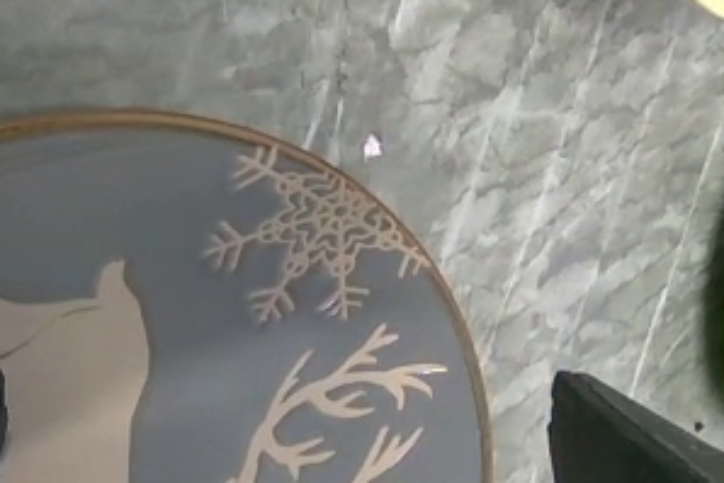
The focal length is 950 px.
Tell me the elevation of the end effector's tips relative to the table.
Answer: The tool tip's height over the table is 5.4 cm.
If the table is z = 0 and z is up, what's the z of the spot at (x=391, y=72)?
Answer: Measured up from the table, the spot at (x=391, y=72) is at 0.0 cm.
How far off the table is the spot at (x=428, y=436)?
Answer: Relative to the table, the height of the spot at (x=428, y=436) is 1.8 cm.
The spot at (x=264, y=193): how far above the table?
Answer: Measured up from the table, the spot at (x=264, y=193) is at 2.0 cm.
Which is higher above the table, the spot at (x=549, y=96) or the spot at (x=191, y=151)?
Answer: The one that's higher is the spot at (x=191, y=151).
